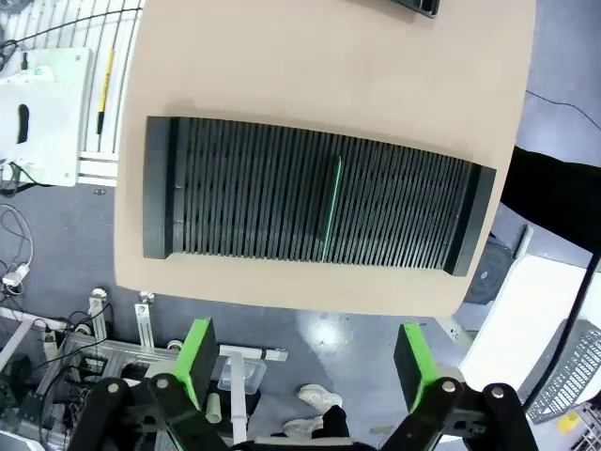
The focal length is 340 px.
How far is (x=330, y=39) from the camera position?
385 millimetres

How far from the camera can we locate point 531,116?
141.5cm

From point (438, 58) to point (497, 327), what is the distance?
1.889ft

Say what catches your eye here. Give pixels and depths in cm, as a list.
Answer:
- rack [245,188]: 41.8 cm

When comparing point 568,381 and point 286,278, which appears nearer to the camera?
point 286,278

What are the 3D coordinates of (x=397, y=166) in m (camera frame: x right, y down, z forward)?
(0.133, -0.092, 0.440)

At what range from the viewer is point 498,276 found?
3.984 ft

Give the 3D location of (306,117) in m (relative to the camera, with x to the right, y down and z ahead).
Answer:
(0.008, -0.151, 0.419)

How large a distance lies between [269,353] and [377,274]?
4.084ft

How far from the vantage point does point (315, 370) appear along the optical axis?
5.781 ft

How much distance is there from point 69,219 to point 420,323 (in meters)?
1.850

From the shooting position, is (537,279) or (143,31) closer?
(143,31)

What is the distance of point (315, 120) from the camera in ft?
1.385

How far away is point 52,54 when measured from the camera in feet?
1.335

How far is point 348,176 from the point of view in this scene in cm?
43.7

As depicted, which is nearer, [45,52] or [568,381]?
[45,52]

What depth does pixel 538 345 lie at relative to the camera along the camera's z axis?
2.397 feet

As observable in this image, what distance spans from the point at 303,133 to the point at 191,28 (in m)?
0.201
